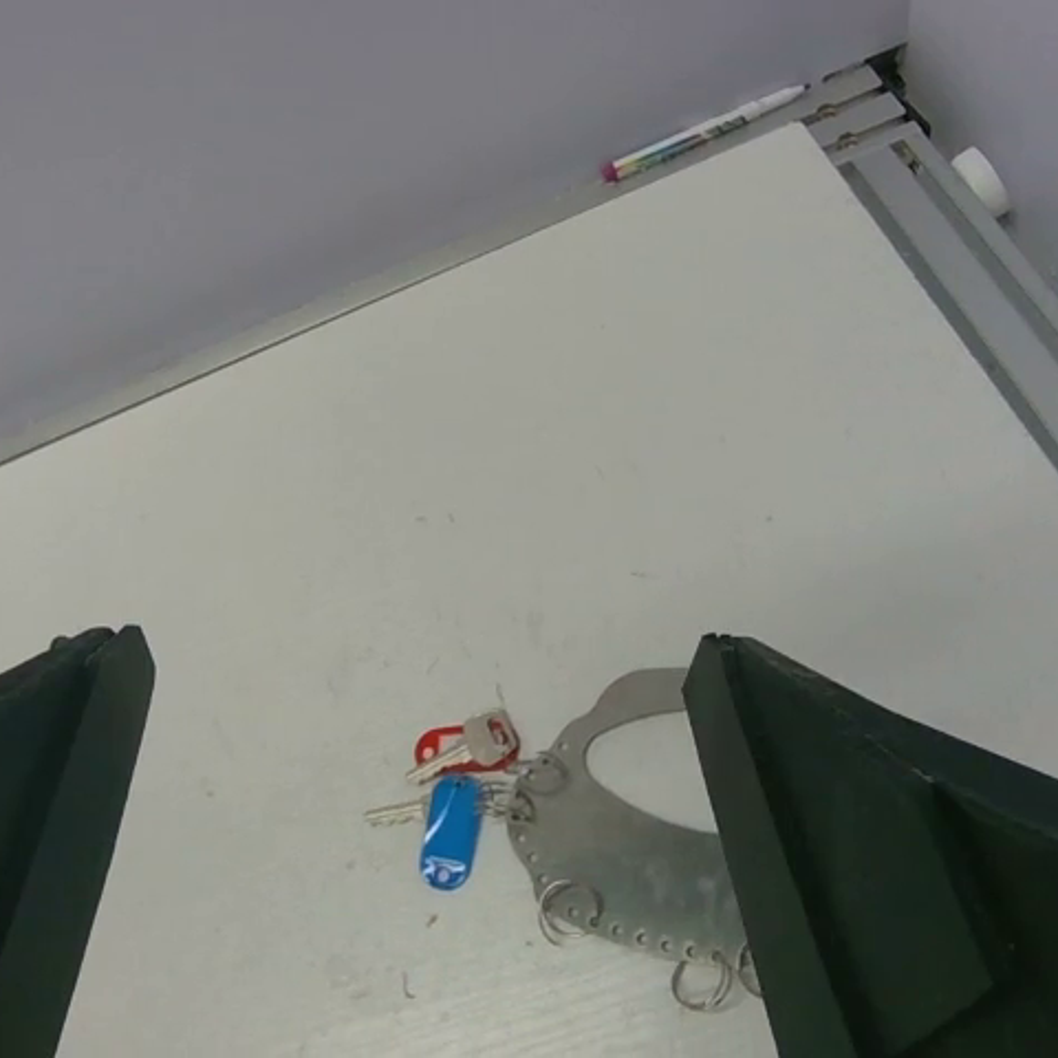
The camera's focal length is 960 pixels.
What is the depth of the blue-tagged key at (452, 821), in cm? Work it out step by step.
True span: about 4.8 cm
Edge pixels: (441, 890), (460, 777)
Apparent span = sqrt((460 - 441)^2 + (890 - 777)^2) = 115 px
Depth = focal length * true span / apparent span = 960 * 4.8 / 115 = 40.1 cm
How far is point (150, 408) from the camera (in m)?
0.626
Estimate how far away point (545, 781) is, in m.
0.414
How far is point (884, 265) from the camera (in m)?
0.486
